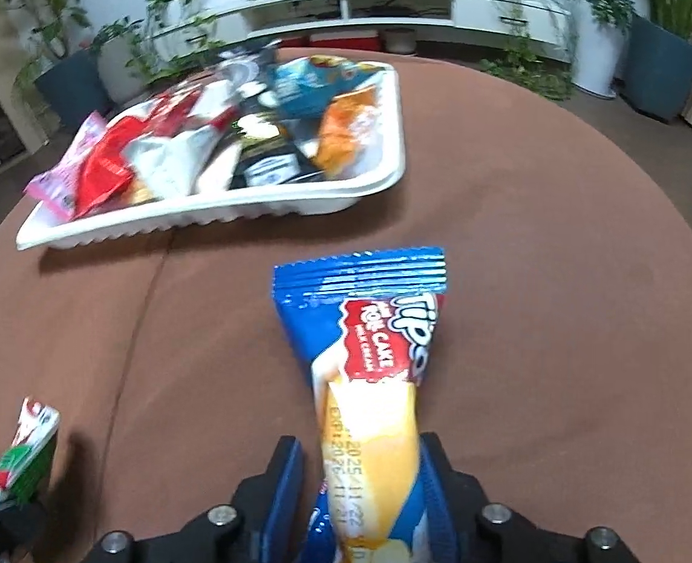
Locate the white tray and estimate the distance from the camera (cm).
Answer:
(210, 210), 17.6 cm

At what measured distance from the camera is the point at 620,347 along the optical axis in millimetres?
126

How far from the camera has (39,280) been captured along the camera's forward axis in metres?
0.204

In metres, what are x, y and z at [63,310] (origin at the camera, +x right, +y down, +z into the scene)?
(-0.172, 0.008, 0.180)

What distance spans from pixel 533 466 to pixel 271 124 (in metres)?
0.191

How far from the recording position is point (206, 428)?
12.7 centimetres

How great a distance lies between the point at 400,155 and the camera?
0.560 feet

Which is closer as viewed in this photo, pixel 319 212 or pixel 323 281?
pixel 323 281

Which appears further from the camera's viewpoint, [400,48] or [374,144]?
[400,48]

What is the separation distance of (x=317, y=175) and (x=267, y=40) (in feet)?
0.412

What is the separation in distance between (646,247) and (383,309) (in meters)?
0.163

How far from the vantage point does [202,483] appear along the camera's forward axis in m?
0.114

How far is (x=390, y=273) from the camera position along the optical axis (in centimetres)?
12.2

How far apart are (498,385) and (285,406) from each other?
3.14 inches

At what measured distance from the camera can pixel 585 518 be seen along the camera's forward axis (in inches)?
3.51

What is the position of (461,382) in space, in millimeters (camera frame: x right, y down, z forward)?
(42, 36, 127)

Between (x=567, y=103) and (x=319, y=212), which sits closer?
(x=319, y=212)

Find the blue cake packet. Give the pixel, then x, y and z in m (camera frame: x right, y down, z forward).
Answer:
(373,465), at (0.007, 0.048, 0.089)

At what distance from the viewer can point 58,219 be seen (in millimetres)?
209
